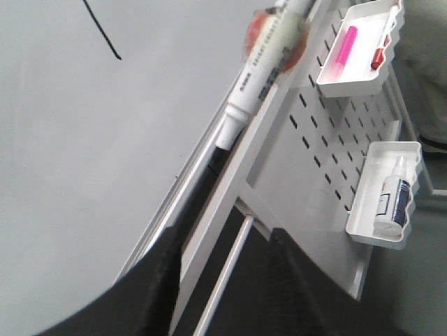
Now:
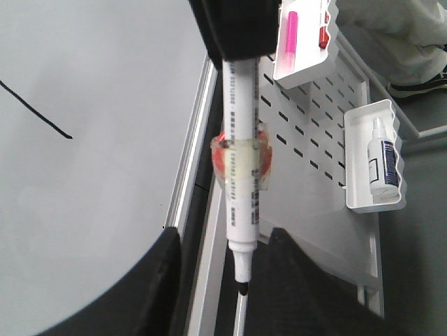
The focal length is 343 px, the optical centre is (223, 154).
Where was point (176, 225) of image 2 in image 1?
[186, 181]
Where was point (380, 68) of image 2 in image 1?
[415, 116]
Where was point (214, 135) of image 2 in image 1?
hidden
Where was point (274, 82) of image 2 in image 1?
[316, 86]
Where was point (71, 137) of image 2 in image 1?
[120, 58]
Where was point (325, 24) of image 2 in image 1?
[383, 46]
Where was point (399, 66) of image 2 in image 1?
[434, 119]
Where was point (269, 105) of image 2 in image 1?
[304, 105]
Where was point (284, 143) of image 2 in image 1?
[307, 147]
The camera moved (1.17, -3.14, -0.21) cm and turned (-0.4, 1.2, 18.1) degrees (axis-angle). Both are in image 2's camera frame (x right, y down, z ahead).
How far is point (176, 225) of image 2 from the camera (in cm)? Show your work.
Match in image 1: (186, 181)
Lens distortion: small
Without the rotation = (186, 181) rotated by (0.4, -1.2, -18.1) degrees = (189, 190)
Disparity in y = 190 - 225 = -35 px
Pixels from centre = 190 - 154 = 36 px
Depth = (focal length × move down - pixels from centre × move ahead) / disparity = (343 × (-3.14) - 36 × (-0.21)) / (-35) = (-1077.02 - (-7.56)) / (-35) = -1069.46 / (-35) = 30.6 cm
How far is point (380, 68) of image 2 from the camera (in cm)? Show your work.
Match in image 1: (415, 116)
Lens distortion: small
Without the rotation = (415, 116) rotated by (0.4, -1.2, -18.1) degrees = (385, 58)
Disparity in y = 58 - 68 = -10 px
Pixels from centre = 58 - 154 = -96 px
Depth = (focal length × move down - pixels from centre × move ahead) / disparity = (343 × (-3.14) - (-96) × (-0.21)) / (-10) = (-1077.02 - 20.16) / (-10) = -1097.18 / (-10) = 109.7 cm
